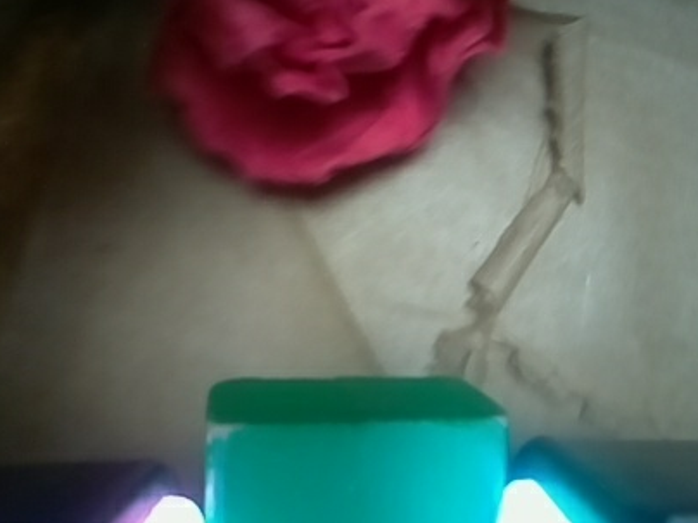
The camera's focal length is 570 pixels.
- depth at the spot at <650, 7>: 109 millimetres
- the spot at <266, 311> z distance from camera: 108 millimetres
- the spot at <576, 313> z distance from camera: 106 millimetres
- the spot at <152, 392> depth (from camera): 107 millimetres
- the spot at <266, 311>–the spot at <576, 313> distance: 58 millimetres
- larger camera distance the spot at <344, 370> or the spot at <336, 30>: The spot at <344, 370>
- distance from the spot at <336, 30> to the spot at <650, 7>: 66 millimetres
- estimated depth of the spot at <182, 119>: 111 millimetres
